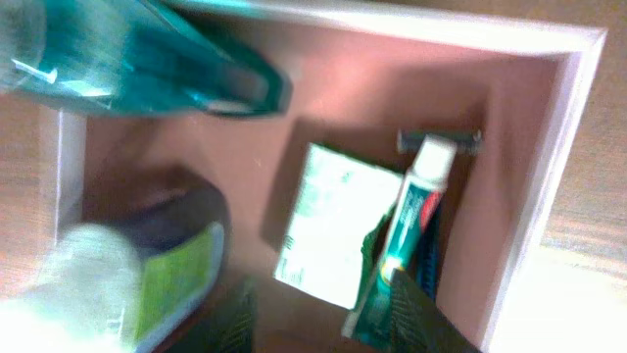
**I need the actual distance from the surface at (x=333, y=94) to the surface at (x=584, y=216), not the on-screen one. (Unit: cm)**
Approximately 16.2 cm.

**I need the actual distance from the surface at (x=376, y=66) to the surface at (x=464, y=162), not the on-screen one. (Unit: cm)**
Approximately 7.8 cm.

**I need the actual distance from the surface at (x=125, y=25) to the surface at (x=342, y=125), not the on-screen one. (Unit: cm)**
Approximately 13.7 cm.

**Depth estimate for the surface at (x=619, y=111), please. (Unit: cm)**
It's about 17.0 cm away.

